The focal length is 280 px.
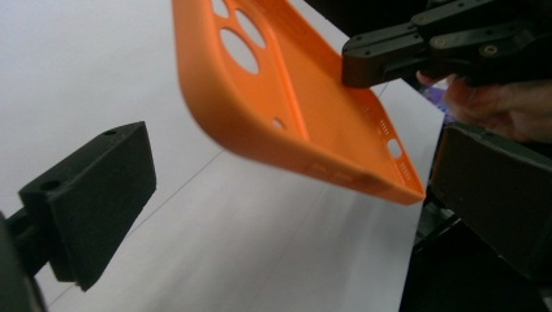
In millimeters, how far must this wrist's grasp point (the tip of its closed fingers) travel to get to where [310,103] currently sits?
25

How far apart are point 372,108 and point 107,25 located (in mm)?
250

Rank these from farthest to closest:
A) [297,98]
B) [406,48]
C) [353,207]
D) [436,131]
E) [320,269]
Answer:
1. [436,131]
2. [353,207]
3. [320,269]
4. [406,48]
5. [297,98]

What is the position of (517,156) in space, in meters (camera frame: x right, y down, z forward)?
(0.053, 0.000, 0.062)

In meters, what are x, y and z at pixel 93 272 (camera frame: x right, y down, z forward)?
(-0.041, 0.026, 0.062)

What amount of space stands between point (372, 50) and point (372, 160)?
57 millimetres

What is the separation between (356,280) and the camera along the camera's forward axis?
234 mm

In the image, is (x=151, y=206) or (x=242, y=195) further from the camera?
(x=242, y=195)

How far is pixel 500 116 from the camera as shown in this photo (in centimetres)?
15.8

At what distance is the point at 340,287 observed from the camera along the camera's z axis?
0.225 meters

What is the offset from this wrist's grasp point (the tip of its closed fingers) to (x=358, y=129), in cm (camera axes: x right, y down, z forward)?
(4.0, -1.0, 4.6)

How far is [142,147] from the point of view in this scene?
0.083 meters

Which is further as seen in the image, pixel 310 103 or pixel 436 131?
pixel 436 131

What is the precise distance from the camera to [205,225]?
0.203m

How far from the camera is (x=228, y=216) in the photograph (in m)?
0.215

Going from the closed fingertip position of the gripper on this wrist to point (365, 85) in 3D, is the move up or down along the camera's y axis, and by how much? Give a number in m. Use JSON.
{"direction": "up", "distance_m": 0.035}

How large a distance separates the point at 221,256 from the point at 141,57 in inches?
7.55

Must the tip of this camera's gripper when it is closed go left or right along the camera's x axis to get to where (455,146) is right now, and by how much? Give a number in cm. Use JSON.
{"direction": "right", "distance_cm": 4.6}

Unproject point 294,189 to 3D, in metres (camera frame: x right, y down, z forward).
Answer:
(0.017, 0.030, 0.255)

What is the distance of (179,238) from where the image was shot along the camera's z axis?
0.191 meters

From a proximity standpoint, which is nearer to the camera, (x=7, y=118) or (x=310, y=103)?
(x=310, y=103)

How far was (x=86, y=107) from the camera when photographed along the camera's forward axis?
0.210 metres

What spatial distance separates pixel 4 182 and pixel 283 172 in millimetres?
191

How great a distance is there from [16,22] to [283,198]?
0.255 meters

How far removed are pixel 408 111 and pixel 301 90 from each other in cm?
35.2

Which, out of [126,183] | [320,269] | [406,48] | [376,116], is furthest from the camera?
[320,269]

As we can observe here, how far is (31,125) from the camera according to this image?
0.188m
